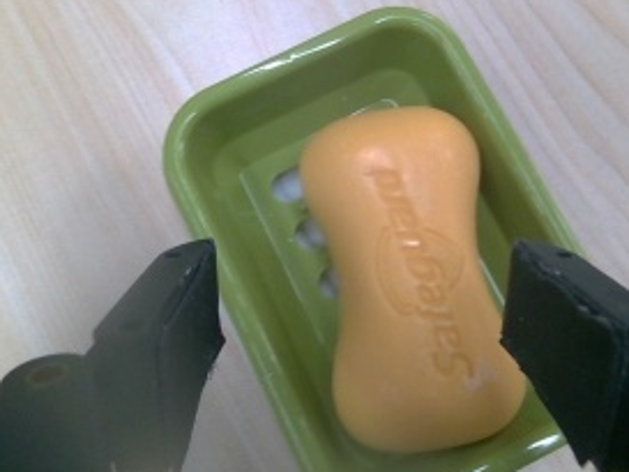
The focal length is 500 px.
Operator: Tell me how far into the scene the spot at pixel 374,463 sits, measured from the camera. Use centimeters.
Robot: It's roughly 13.8cm from the lens.
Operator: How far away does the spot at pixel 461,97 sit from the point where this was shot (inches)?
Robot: The spot at pixel 461,97 sits about 5.7in away.
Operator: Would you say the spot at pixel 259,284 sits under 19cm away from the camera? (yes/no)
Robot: Yes
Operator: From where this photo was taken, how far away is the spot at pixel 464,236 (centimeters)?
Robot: Depth: 12.9cm.
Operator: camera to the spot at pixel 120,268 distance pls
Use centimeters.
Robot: That's 17.2cm.
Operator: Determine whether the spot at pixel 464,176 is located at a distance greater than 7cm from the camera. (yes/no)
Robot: Yes
